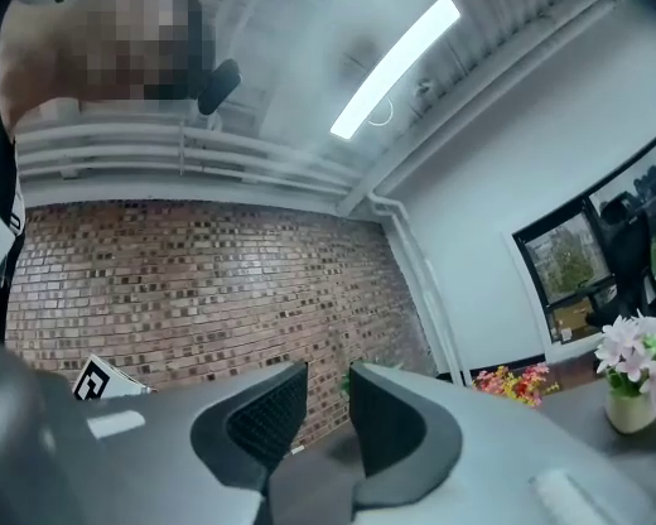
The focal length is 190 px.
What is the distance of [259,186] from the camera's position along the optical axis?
1845 millimetres

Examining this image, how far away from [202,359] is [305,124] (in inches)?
81.85

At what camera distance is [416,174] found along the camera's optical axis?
7.321 ft

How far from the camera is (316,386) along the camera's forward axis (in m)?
1.258

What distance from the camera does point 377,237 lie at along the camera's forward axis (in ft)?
8.473

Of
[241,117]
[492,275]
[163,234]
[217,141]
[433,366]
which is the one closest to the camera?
[163,234]

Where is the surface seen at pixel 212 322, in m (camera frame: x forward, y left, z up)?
(1.103, 0.754, -0.385)

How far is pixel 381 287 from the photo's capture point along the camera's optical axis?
7.049ft

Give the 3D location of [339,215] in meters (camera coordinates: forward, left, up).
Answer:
(2.329, -0.147, 0.586)

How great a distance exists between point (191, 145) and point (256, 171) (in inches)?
23.74

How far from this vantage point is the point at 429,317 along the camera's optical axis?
219.8 cm

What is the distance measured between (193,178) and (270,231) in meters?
0.884

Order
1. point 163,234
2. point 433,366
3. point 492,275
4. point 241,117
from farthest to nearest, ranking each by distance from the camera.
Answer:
1. point 433,366
2. point 492,275
3. point 241,117
4. point 163,234

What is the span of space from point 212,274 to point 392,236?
7.495 feet

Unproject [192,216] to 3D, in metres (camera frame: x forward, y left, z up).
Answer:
(1.326, 1.077, 0.376)

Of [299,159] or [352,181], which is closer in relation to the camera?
[299,159]

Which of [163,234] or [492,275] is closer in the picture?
[163,234]

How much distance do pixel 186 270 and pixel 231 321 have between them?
0.473 metres

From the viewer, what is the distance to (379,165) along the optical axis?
1908mm

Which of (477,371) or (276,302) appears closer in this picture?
(276,302)

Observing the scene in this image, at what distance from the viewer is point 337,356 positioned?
1465mm

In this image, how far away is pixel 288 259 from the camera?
5.392 feet

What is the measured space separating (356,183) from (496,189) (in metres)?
1.541
